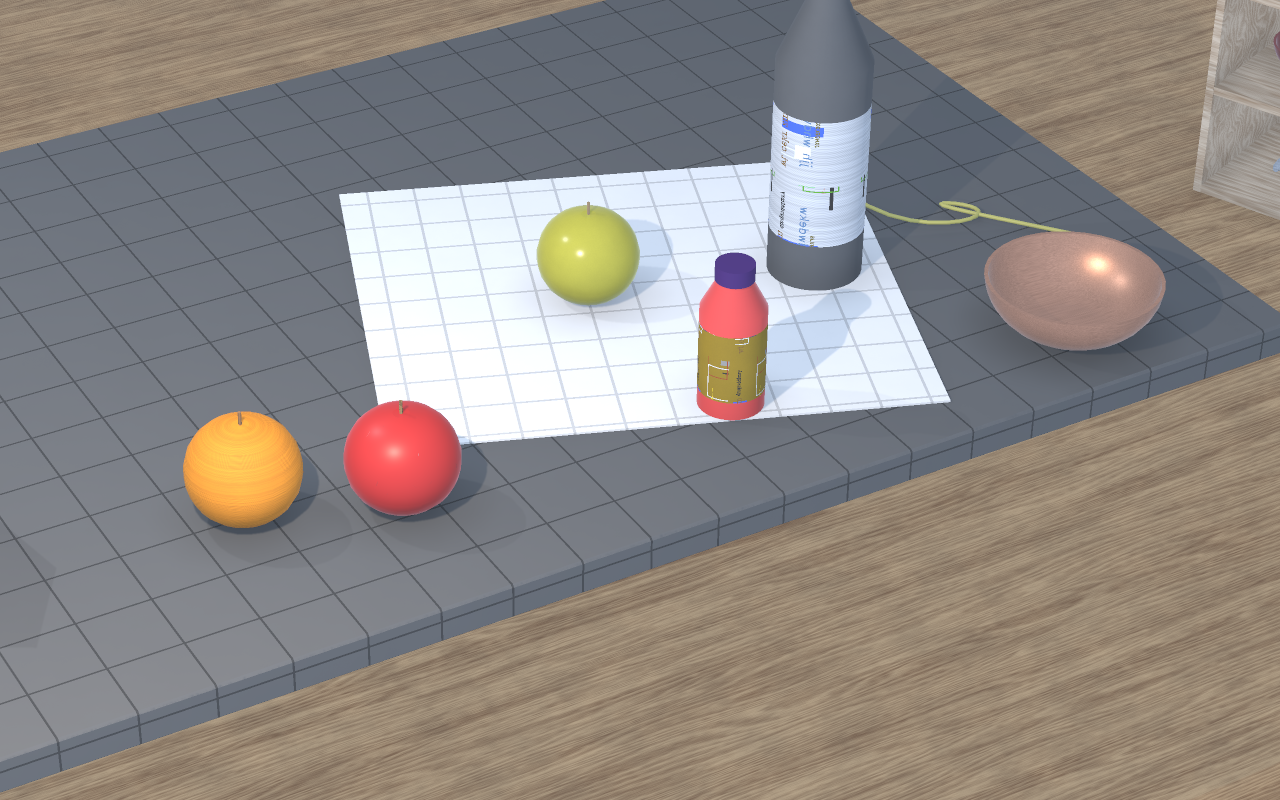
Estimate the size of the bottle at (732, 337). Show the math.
Real size ≈ 12.7 cm
Endpoints: (729, 419), (736, 253)
Size in the image = sqrt((736 - 729)^2 + (419 - 253)^2) = 166 px
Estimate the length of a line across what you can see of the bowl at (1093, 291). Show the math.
Real size ≈ 13.6 cm
Endpoints: (987, 291), (1164, 291)
Size in the image = 1164 - 987 = 177 px
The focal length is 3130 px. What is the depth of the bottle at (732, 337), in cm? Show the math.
Distance from the camera = focal length * real size / size in the image = 3130 * 12.7 / 166 = 239.5 cm
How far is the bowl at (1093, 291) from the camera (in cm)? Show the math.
Distance from the camera = focal length * real size / size in the image = 3130 * 13.6 / 177 = 240.5 cm
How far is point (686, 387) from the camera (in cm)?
234.9
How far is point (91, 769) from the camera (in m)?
3.067
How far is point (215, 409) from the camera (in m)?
2.319
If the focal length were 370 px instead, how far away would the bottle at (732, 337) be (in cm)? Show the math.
Distance from the camera = focal length * real size / size in the image = 370 * 12.7 / 166 = 28.3 cm
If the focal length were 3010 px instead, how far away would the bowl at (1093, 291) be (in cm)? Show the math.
Distance from the camera = focal length * real size / size in the image = 3010 * 13.6 / 177 = 231.3 cm
